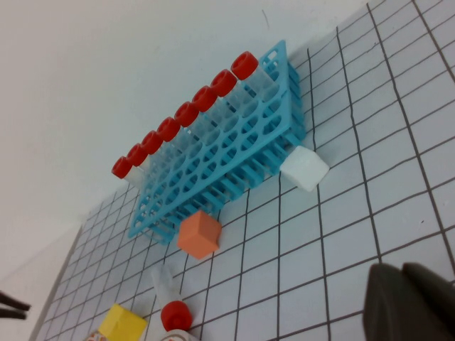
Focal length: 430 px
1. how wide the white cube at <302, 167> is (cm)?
3.9 centimetres
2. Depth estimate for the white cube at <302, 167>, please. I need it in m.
0.419 metres
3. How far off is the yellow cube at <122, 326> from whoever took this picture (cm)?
48.6 centimetres
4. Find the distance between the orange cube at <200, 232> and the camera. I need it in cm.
47.1 centimetres
